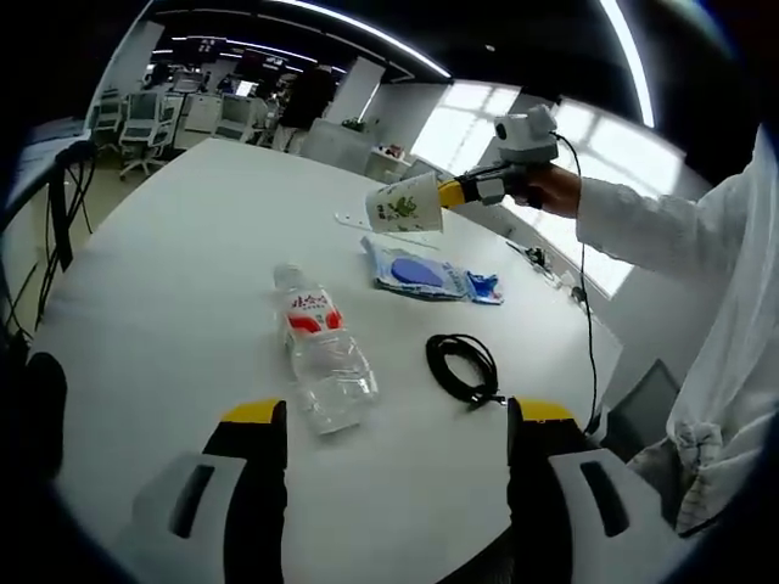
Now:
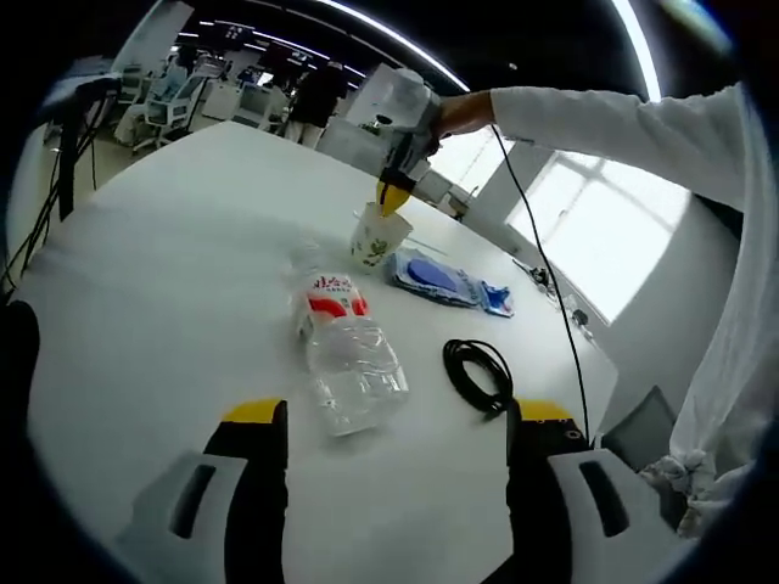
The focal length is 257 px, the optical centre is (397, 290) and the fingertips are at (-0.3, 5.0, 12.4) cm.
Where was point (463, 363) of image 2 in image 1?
[445, 358]
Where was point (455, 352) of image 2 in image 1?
[438, 347]
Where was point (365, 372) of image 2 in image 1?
[339, 379]
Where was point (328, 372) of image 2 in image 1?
[310, 380]
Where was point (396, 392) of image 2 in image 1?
[368, 394]
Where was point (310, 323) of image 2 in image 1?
[291, 338]
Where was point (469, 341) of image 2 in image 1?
[453, 335]
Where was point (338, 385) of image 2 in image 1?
[320, 390]
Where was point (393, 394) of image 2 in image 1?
[367, 395]
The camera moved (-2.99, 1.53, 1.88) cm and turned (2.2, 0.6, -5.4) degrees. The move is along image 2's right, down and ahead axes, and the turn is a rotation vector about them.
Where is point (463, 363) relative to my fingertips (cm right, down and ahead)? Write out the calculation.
In image 1: (445, 358)
Lens distortion: small
Without the rotation = (445, 358) rotated by (-2.2, -0.6, 5.4) degrees = (436, 373)
Disparity in x = 436 − 463 = -27 px
Pixels from centre = 436 − 397 = 39 px
Depth = (focal length × move right − pixels from centre × move ahead) ÷ disparity = (257 × (-2.99) − 39 × 1.88) ÷ (-27) = (-768.43 − 73.32) ÷ (-27) = -841.75 ÷ (-27) = 31.2 cm
Right of the camera ≈ 8.4 cm
Down from the camera ≈ 9.4 cm
From the fingertips = (right, down, depth) − fingertips = (8.4, 9.4, 31.2) − (-0.3, 5.0, 12.4) = (8.7, 4.4, 18.8) cm
Between the fingers? no
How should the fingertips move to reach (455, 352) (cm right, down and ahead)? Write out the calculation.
In image 1: (438, 347)
Lens distortion: too large to triangulate
Estimated depth ≈ 30.2 cm
Right of the camera ≈ 7.1 cm
Down from the camera ≈ 7.6 cm
From the fingertips = (right, down, depth) − fingertips = (7.1, 7.6, 30.2) − (-0.3, 5.0, 12.4) = (7.4, 2.6, 17.8) cm
Between the fingers? no
